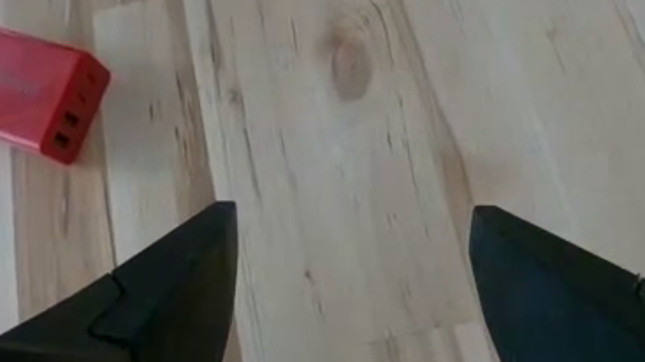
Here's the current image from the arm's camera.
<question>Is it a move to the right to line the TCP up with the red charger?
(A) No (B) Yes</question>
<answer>A</answer>
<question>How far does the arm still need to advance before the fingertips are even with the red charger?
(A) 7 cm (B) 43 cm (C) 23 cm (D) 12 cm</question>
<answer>D</answer>
